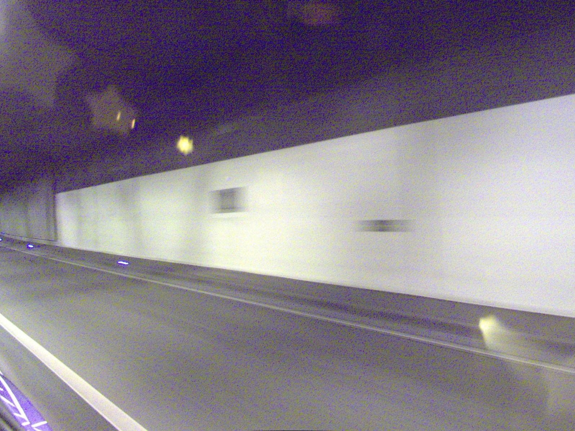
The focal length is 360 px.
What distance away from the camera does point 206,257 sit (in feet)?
31.5

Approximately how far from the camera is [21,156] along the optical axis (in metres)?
18.3

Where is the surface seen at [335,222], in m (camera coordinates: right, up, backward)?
(0.90, -0.13, -6.75)

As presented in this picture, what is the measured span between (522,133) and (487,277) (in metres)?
1.95

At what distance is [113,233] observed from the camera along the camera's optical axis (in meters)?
13.9

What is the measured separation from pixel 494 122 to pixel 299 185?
11.9ft

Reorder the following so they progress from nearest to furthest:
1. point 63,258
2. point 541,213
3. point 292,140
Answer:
point 541,213 < point 292,140 < point 63,258

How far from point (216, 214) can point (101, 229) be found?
787cm

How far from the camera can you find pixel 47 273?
1074 centimetres

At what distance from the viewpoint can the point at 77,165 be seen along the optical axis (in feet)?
54.4

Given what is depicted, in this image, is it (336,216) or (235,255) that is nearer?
(336,216)

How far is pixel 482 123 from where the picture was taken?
4973mm

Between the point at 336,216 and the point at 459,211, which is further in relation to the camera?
the point at 336,216

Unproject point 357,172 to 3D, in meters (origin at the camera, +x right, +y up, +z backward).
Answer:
(1.25, 0.76, -6.41)

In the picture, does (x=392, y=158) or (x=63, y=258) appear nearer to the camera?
(x=392, y=158)

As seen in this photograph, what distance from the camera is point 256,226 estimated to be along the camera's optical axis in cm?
823

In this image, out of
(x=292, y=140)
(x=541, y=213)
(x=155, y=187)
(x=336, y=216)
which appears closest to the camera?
(x=541, y=213)

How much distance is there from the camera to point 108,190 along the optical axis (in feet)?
45.9

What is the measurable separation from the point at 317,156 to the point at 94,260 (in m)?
9.67

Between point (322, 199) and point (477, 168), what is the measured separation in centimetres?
279

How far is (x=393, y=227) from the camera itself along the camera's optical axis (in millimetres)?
5953

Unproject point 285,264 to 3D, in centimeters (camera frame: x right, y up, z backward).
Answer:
(-5, -102, -764)

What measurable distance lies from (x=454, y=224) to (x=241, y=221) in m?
4.88
